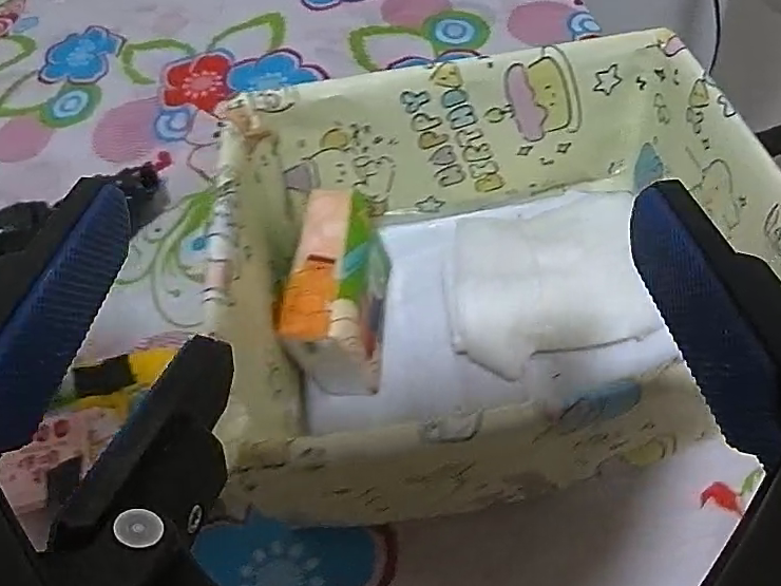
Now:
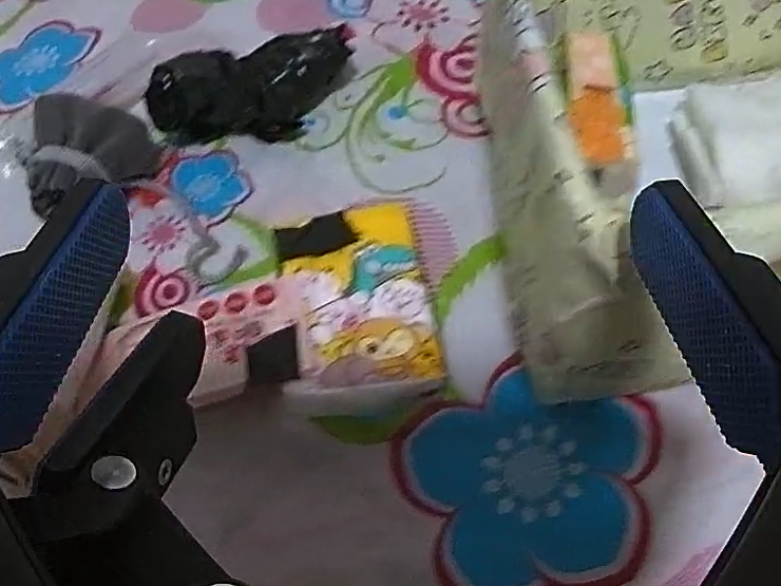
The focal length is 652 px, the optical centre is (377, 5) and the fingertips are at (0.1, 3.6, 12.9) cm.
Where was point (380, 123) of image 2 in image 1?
[182, 256]
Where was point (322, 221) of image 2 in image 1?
[111, 362]
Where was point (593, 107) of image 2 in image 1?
[312, 280]
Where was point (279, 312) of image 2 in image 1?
[70, 443]
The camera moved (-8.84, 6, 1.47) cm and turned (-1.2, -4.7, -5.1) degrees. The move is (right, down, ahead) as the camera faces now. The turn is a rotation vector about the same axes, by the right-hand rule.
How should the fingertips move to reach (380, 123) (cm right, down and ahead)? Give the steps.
In image 1: (182, 256)
Lens distortion: too large to triangulate
Depth by eye ~ 30.8 cm
Right of the camera = (x - centre x) * depth / focal length = (380 - 377) * 30.8 / 652 = 0.1 cm
Down from the camera = (y - centre y) * depth / focal length = (123 - 5) * 30.8 / 652 = 5.6 cm
Offset = (right, down, depth) - fingertips = (0.1, 5.6, 30.8) - (0.1, 3.6, 12.9) = (0.0, 2.0, 17.9) cm
Between the fingers? no
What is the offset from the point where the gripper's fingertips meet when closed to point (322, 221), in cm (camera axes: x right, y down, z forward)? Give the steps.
In image 1: (111, 362)
Lens distortion: too large to triangulate
Depth by eye ~ 23.1 cm
Right of the camera ~ -2.1 cm
Down from the camera ~ 8.0 cm
Offset = (right, down, depth) - fingertips = (-2.1, 8.0, 23.1) - (0.1, 3.6, 12.9) = (-2.2, 4.4, 10.2) cm
Between the fingers? no
